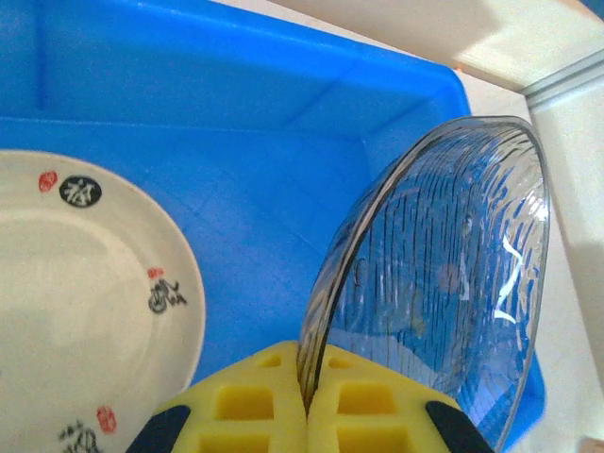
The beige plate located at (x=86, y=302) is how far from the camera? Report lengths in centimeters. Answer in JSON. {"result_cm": 18.0}
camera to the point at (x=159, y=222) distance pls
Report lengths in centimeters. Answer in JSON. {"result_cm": 19.6}
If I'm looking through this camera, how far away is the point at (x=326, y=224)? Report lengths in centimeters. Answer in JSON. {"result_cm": 28.6}
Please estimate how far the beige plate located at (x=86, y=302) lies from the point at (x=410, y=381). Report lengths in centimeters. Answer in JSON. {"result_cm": 16.7}
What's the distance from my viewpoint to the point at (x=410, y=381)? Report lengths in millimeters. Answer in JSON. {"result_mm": 71}
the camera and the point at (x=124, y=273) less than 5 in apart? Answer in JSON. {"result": false}
